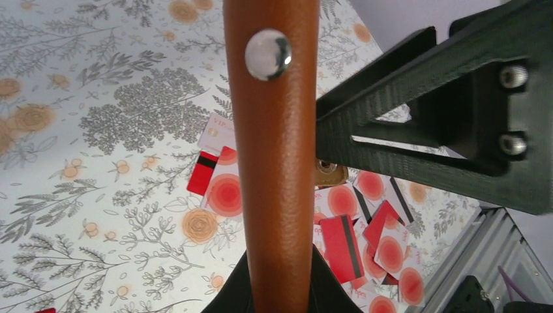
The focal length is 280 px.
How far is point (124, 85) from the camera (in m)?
0.337
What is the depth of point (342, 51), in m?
0.540
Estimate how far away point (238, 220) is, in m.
0.345
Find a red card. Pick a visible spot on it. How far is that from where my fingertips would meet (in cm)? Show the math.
Where the fingertips would meet: at (283, 257), depth ≈ 9.5 cm
Red card: at (340, 242), depth ≈ 39.3 cm
Ahead = object depth - fingertip depth = 39.3 - 9.5 = 29.8 cm
Right of the fingertips ≈ 8.6 cm
Down from the fingertips ≈ 8.7 cm
Straight-line distance = √(ahead² + right² + down²) = √(29.8² + 8.6² + 8.7²) = 32.2 cm
